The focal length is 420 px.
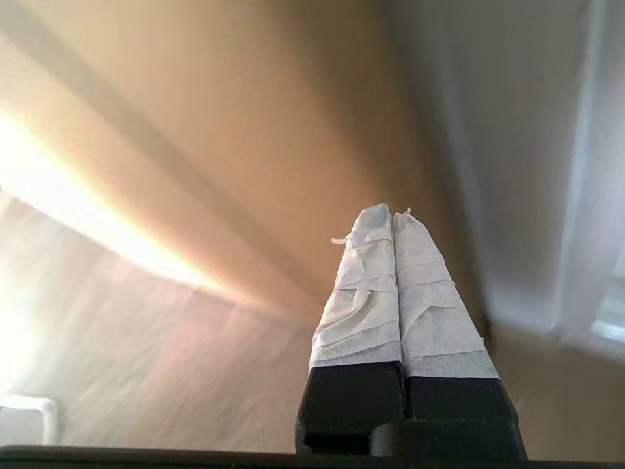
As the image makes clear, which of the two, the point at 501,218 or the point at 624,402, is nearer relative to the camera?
the point at 501,218

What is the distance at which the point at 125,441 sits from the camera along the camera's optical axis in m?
0.934

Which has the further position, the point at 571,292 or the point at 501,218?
the point at 571,292

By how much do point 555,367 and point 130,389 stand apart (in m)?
0.864

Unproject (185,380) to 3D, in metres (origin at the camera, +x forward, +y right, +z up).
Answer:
(0.912, -0.268, -0.309)

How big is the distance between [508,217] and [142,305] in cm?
92.5

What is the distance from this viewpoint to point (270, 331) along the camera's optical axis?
88.2 cm

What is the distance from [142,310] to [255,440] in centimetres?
46.3

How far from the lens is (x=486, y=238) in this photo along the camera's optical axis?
0.456 m

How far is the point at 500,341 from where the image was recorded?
26.78 inches

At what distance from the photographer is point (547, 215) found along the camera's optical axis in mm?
384

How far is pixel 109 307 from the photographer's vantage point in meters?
1.120

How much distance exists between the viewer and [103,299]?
1.144 m

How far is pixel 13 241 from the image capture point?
4.815 ft

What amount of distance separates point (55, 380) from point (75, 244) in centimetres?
41.1

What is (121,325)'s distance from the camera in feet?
3.516

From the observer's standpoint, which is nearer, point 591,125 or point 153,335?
point 591,125

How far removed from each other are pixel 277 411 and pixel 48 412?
617mm

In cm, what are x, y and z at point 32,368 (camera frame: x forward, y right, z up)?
(113.4, -71.6, -34.5)

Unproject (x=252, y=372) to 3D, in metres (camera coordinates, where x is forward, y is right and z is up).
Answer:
(0.852, -0.117, -0.277)

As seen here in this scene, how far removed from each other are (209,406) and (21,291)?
818mm

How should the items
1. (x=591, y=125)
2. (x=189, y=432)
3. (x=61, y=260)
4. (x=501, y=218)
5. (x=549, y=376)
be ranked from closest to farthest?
(x=591, y=125) < (x=501, y=218) < (x=549, y=376) < (x=189, y=432) < (x=61, y=260)

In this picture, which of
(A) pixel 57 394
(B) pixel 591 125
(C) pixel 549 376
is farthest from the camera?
(A) pixel 57 394
